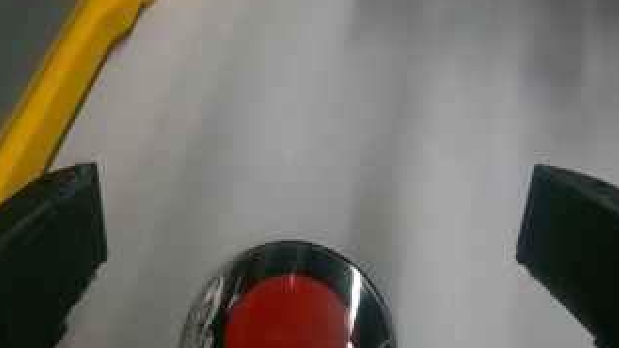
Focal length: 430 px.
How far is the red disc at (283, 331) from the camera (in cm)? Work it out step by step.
Physical size ≈ 3.7 cm
Endpoints: (226, 331), (351, 331)
Size in the image = 351 − 226 = 125 px
Distance = focal length × physical size / size in the image = 430 × 3.7 / 125 = 12.7 cm
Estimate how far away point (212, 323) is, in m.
0.129
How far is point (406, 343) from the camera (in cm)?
13.4
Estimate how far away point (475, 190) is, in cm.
15.6
